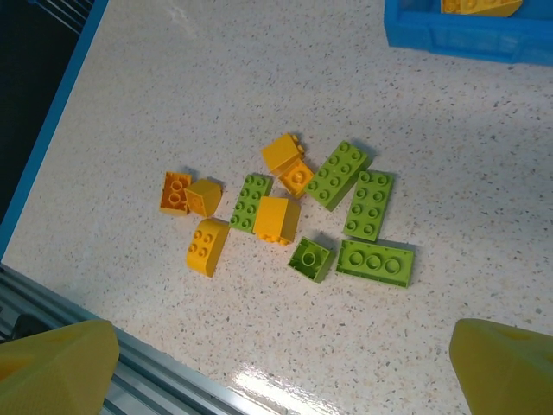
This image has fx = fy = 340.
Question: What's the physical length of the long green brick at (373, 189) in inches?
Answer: 2.6 inches

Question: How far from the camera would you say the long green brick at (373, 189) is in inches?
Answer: 12.5 inches

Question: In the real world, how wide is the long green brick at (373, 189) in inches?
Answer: 1.3 inches

